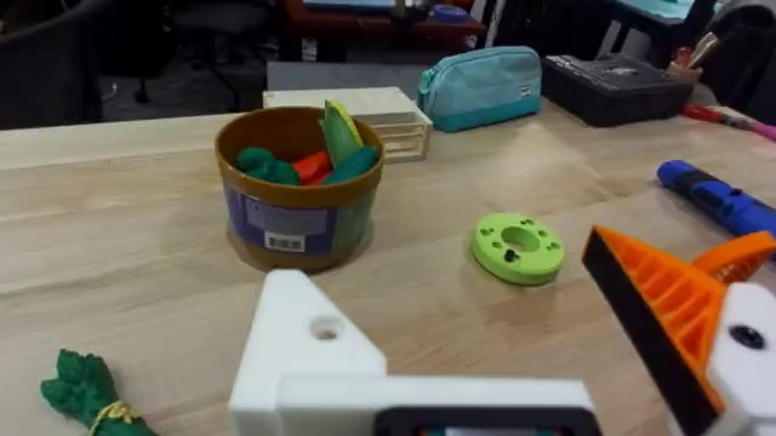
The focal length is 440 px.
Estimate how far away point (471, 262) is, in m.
0.424
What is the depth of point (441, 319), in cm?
36.4
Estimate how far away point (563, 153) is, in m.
0.631
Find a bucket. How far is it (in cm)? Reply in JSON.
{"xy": [297, 224], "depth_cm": 33.7}
